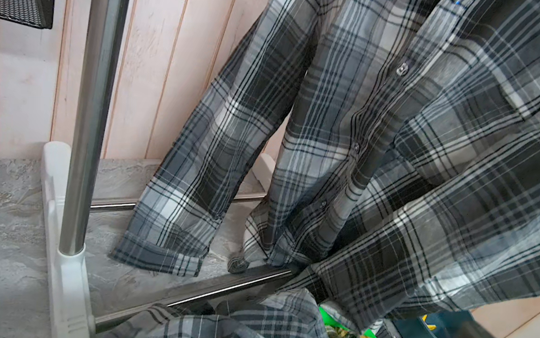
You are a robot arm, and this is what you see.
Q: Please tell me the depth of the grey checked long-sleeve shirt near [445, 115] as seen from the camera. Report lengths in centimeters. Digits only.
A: 31.1
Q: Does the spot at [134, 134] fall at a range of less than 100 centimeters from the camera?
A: Yep.
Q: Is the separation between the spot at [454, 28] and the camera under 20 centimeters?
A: Nope.
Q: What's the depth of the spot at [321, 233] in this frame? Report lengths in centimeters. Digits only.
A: 44.4
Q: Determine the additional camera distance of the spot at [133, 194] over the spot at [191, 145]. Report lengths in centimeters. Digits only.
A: 7.0
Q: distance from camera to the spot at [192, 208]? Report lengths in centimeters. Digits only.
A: 48.2
